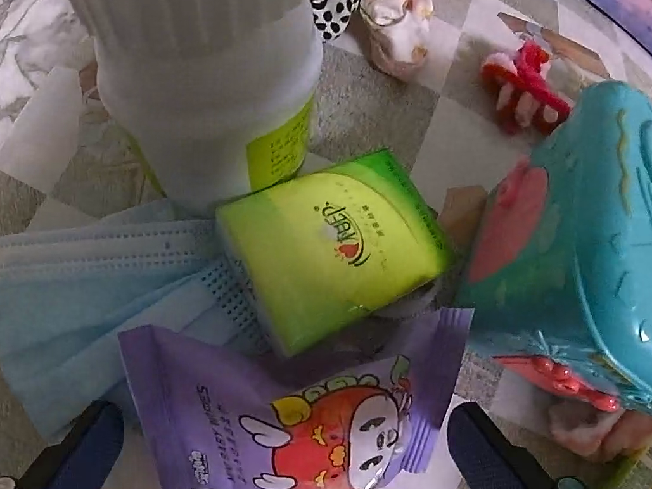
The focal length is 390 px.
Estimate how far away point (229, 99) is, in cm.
7.1
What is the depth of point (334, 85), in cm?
15.1
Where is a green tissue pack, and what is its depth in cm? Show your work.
Pixel: (335, 265)
Endpoints: (300, 175), (371, 312)
Apparent span = sqrt((371 - 300)^2 + (312 - 175)^2) = 154 px
Real span: about 4.6 cm
Depth = focal length * real span / apparent span = 390 * 4.6 / 154 = 11.6 cm
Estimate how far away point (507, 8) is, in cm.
17.0
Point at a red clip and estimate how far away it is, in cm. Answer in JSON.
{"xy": [525, 94], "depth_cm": 13.4}
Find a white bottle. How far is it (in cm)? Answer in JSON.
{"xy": [196, 49], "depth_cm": 5.7}
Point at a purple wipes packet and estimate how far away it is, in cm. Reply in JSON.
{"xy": [284, 429], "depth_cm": 8.8}
